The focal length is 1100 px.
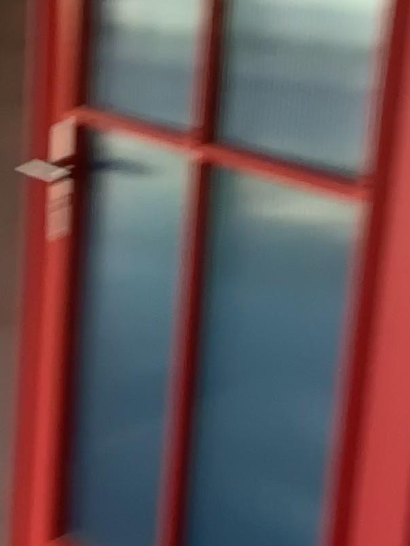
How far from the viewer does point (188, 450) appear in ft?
6.33

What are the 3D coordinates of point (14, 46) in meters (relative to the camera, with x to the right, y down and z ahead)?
(-0.37, -0.45, 2.15)

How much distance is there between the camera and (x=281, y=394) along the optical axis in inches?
68.4

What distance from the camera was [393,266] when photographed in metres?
1.47

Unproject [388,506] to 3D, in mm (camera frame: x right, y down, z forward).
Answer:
(257, 327, 1539)

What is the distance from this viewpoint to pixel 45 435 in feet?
7.48

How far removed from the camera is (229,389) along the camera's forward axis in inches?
72.8

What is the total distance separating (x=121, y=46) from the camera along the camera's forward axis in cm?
227

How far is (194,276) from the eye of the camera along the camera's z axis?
6.00ft

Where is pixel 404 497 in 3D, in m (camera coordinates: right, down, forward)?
(0.28, 0.31, 1.52)

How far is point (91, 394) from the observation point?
97.1 inches

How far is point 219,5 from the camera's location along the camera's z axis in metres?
1.70
